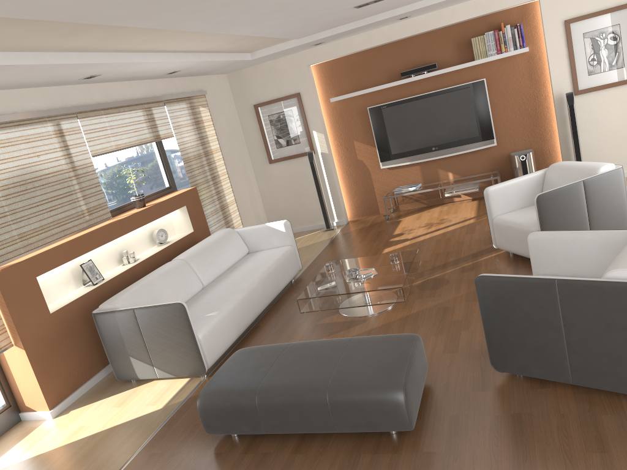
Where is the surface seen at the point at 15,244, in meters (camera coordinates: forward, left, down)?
(4.22, 2.32, 0.07)

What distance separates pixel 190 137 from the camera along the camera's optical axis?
22.1ft

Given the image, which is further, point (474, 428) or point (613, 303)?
point (474, 428)

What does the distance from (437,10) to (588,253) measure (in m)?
4.52

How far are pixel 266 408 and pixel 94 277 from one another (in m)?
2.62

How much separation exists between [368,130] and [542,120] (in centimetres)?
230

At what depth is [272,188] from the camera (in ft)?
27.0

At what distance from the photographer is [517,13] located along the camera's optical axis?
6.73 metres

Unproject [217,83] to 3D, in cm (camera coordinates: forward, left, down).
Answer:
(760, 135, -212)

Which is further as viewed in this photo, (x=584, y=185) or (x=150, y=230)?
(x=150, y=230)

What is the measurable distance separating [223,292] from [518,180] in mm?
2940

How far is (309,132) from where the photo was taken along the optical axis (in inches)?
306

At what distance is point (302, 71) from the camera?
7.54 m

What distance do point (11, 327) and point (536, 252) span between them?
148 inches

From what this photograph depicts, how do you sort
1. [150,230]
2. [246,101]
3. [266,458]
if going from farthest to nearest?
1. [246,101]
2. [150,230]
3. [266,458]

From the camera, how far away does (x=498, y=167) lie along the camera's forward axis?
736 cm

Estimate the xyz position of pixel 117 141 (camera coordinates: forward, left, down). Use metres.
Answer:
(5.49, 1.98, -0.94)

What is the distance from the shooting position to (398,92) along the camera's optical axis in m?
7.47

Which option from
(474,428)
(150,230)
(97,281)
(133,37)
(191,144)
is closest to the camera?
(474,428)

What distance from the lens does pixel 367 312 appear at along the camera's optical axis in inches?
182

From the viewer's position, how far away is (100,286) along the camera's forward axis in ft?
16.0

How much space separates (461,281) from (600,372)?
2062mm

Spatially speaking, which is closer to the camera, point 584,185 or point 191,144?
point 584,185
